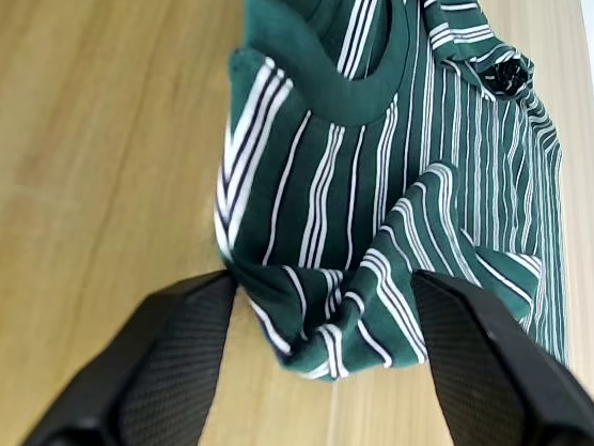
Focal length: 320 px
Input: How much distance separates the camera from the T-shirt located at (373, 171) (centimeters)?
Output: About 17.1cm.
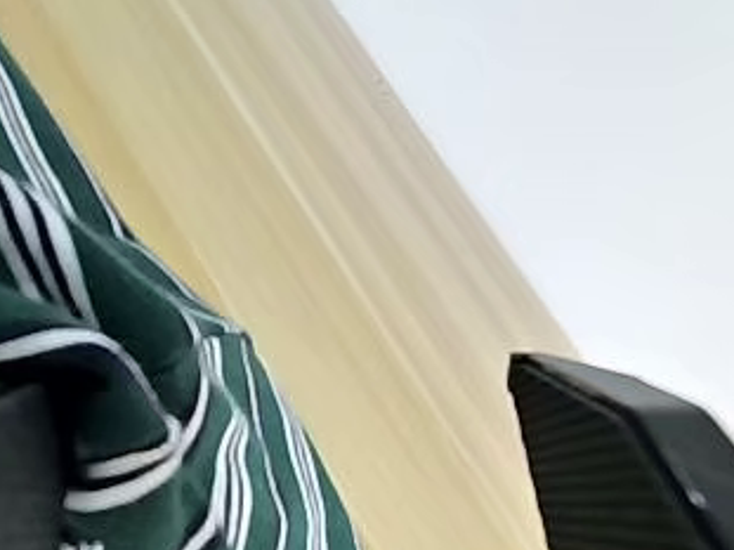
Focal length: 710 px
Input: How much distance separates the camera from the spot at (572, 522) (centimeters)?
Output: About 8.5cm.
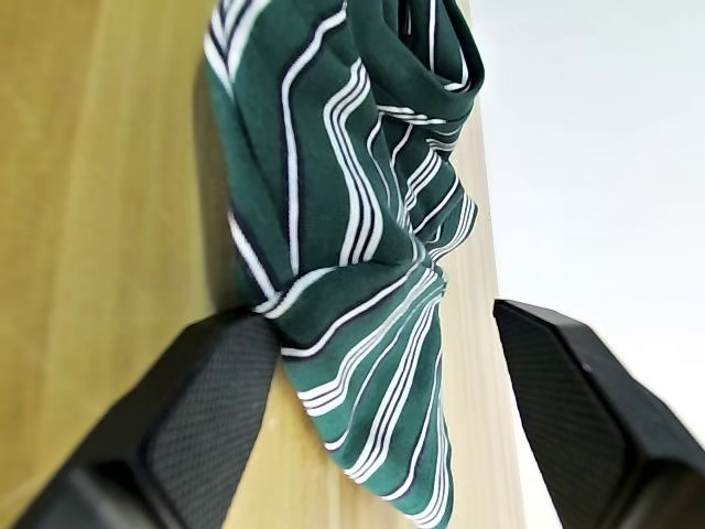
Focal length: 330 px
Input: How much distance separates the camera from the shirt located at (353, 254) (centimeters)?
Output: About 10.3cm.
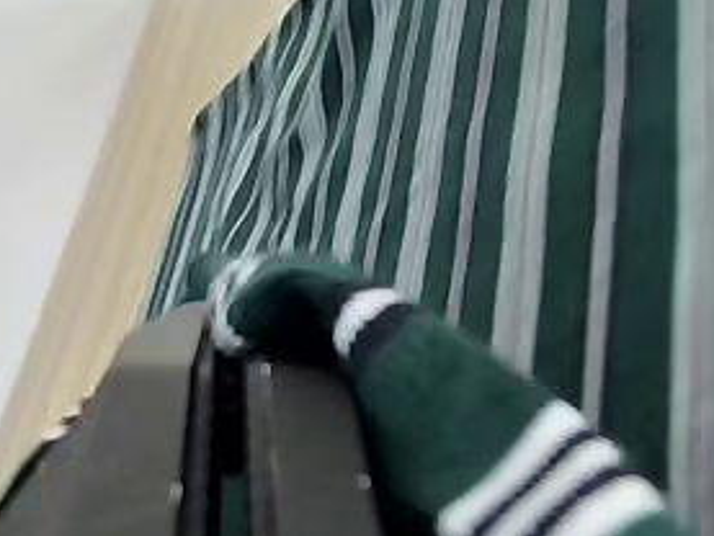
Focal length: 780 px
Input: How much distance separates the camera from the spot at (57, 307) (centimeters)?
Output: About 62.2cm.
